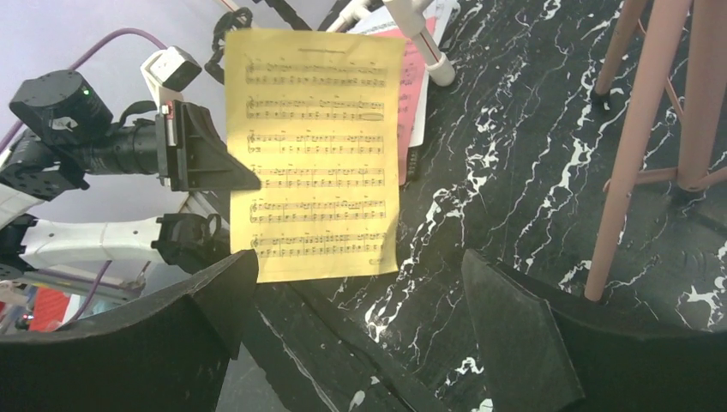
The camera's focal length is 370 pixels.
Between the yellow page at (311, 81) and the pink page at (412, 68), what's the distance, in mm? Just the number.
206

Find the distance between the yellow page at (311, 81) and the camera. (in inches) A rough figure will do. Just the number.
18

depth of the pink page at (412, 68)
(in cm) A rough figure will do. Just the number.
59

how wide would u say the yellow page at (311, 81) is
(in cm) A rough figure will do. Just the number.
20

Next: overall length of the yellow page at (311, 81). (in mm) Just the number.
296

